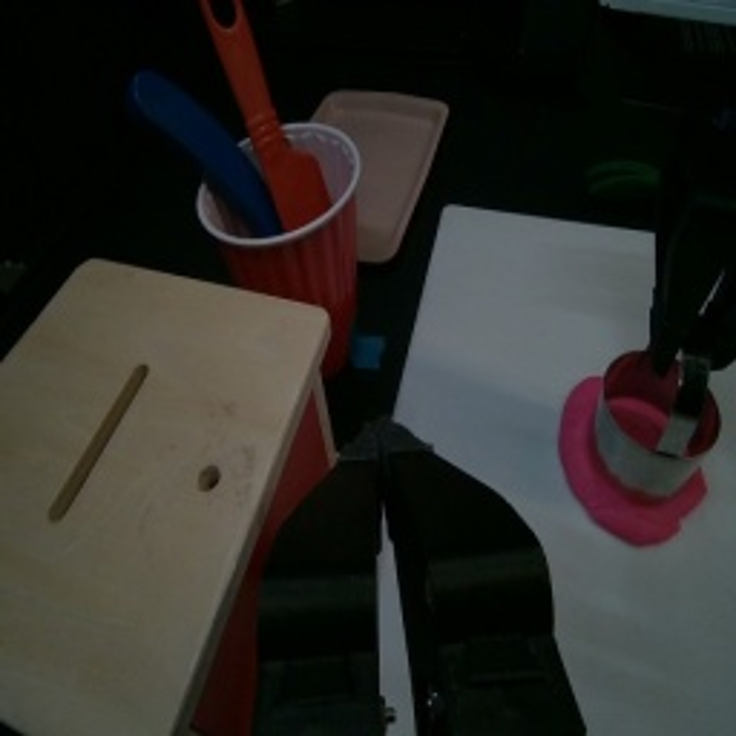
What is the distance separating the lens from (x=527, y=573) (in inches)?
2.85

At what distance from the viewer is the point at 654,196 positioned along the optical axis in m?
0.36

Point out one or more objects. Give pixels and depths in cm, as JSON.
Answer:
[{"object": "white board", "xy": [504, 346], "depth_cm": 31.4}, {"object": "wooden box", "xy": [145, 432], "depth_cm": 17.9}]

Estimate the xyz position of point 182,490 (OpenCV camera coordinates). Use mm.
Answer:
(-68, 33, 165)

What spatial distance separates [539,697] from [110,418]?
178 millimetres

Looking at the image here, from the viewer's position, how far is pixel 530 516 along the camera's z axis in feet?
0.82

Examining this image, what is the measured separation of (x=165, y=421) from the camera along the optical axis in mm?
181

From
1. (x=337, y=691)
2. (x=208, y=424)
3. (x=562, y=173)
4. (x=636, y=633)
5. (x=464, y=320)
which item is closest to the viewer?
(x=337, y=691)

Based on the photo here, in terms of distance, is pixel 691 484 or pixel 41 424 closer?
pixel 41 424

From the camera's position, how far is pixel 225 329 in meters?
0.20

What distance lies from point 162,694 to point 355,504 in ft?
0.28

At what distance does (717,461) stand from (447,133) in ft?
1.07

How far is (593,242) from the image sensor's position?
1.168 ft

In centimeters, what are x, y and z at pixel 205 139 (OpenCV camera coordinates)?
(-9.4, -9.9, 25.7)

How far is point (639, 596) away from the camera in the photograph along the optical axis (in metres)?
0.23

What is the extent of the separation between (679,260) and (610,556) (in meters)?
0.12

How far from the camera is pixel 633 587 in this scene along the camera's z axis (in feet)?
0.74
